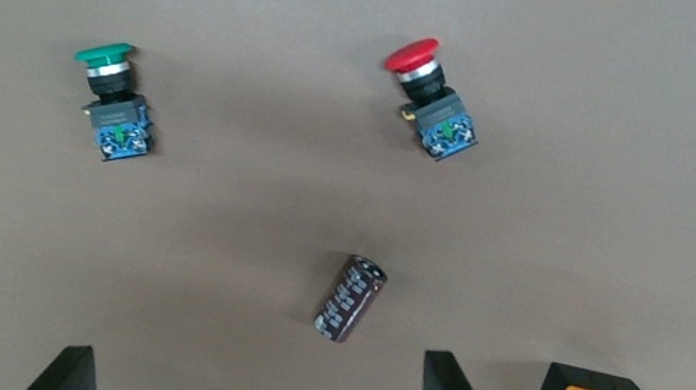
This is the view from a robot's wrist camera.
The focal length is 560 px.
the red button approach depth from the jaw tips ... 21.3 cm.
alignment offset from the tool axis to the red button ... 8.7 cm to the right; 10.5 cm up.
